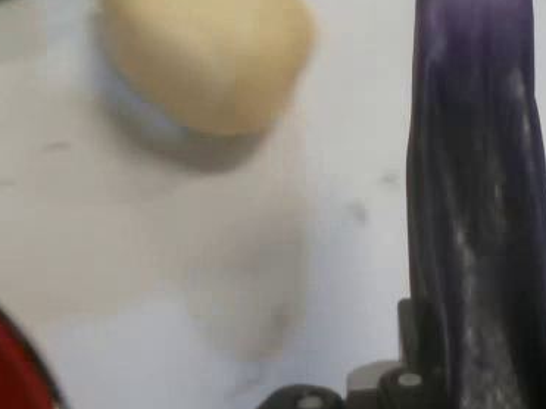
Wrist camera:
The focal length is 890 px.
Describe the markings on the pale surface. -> The pale surface has blotchy brownish stains and a few small dark smudges.
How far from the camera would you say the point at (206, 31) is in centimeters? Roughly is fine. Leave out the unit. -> 34
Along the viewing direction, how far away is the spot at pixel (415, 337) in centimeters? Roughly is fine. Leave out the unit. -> 17
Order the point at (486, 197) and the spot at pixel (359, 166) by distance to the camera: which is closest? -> point at (486, 197)
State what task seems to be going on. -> It looks like a gripper is working close to a surface with objects on it, perhaps to pick something up or set it down, but the exact task isn't clear.
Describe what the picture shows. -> A blurry close view shows a rounded yellowish object on a stained whitish surface, with a long dark purple item and black mechanical parts on the right and a bit of something red at the lower left.
